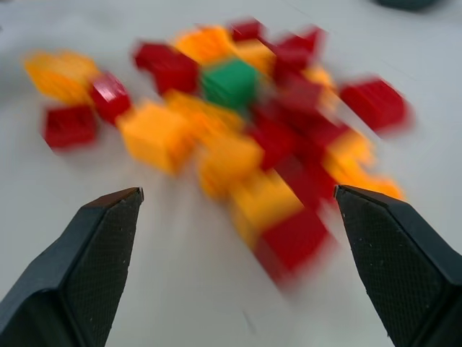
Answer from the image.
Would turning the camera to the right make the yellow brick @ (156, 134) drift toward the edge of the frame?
yes

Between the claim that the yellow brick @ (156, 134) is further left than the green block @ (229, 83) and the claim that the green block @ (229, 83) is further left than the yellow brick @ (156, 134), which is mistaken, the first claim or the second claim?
the second claim

